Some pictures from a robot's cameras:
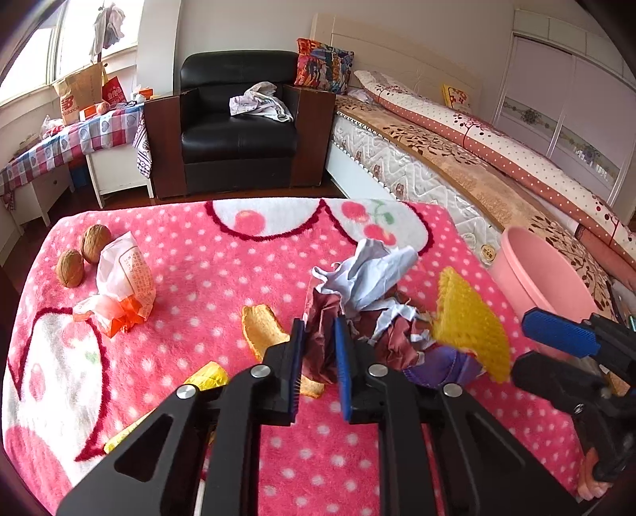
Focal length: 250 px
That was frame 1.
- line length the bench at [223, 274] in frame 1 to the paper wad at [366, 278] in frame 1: 11.8 centimetres
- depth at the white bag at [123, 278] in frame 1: 11.9 centimetres
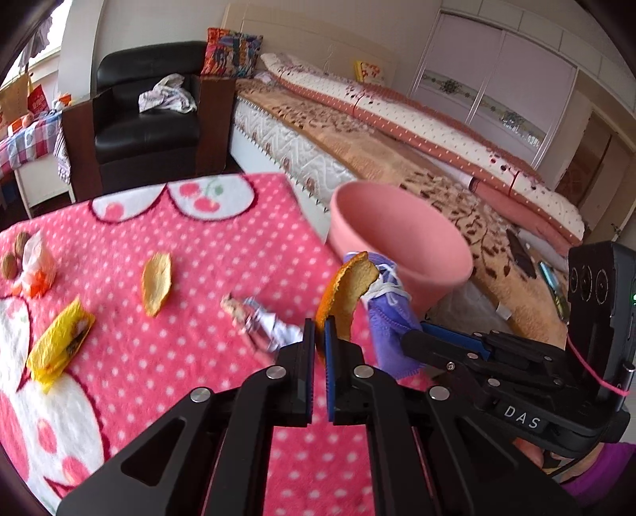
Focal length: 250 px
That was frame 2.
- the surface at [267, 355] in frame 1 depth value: 8.7 centimetres
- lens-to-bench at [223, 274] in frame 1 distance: 18.3 centimetres
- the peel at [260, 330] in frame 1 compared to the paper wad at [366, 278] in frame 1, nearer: the paper wad
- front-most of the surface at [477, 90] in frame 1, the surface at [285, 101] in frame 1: the surface at [285, 101] in frame 1
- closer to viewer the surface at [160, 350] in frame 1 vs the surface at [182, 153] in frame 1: the surface at [160, 350] in frame 1
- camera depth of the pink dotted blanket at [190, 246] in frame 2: 23.9 centimetres
